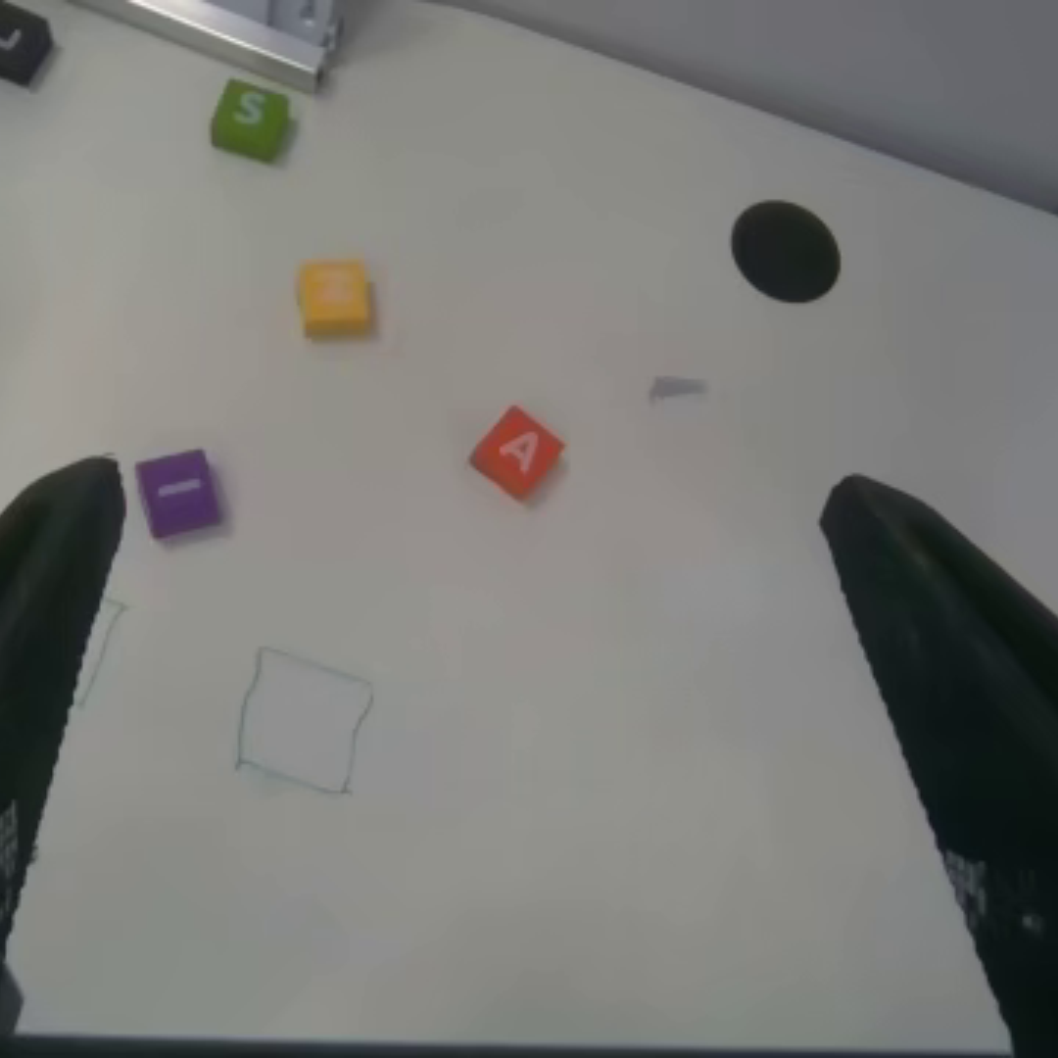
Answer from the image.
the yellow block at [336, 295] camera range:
42.7 centimeters
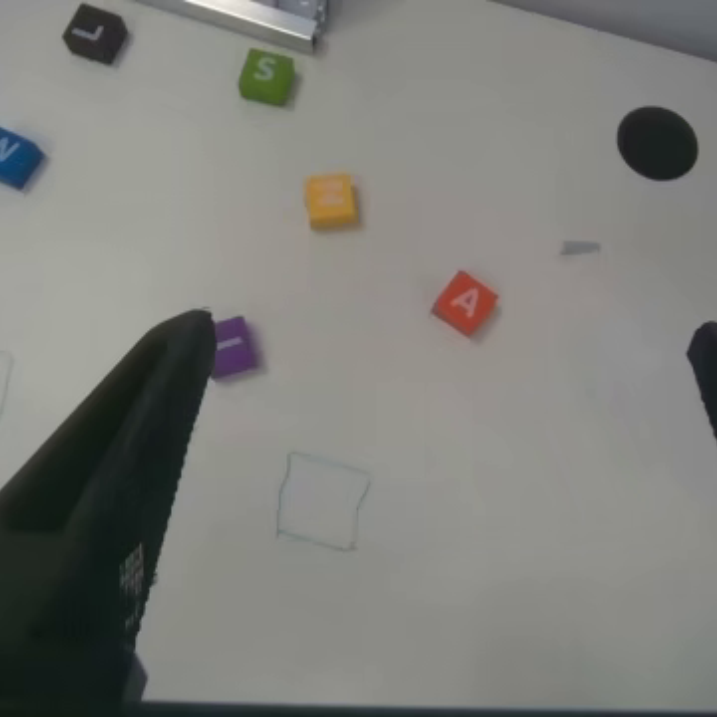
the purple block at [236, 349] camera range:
38.4 centimeters
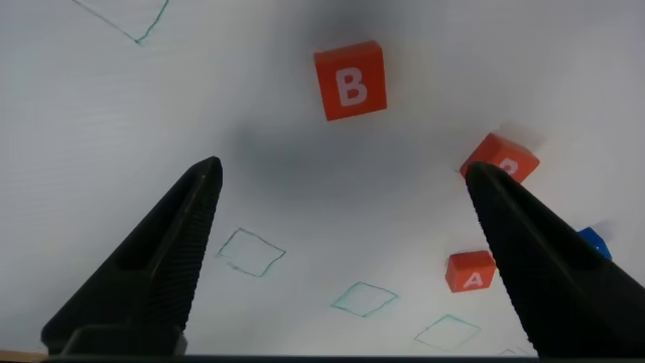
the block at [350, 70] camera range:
14.3 centimeters
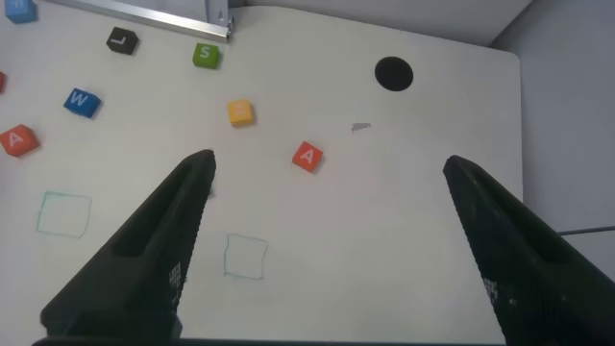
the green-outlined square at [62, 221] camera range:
37.8 centimeters
